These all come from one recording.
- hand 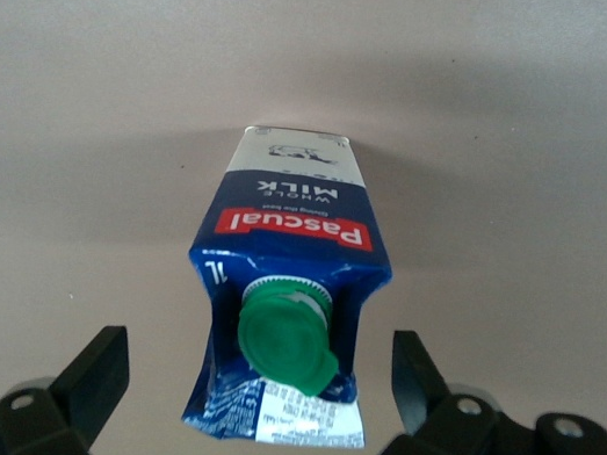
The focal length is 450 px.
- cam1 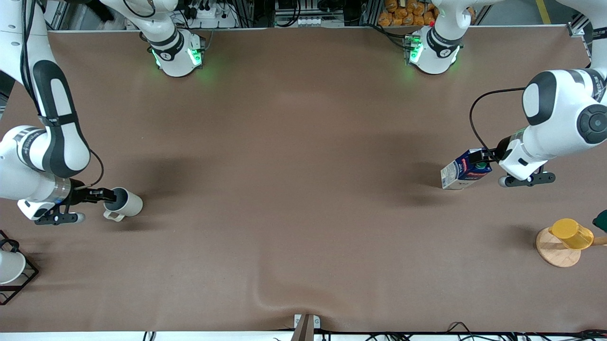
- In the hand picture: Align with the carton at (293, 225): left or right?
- right
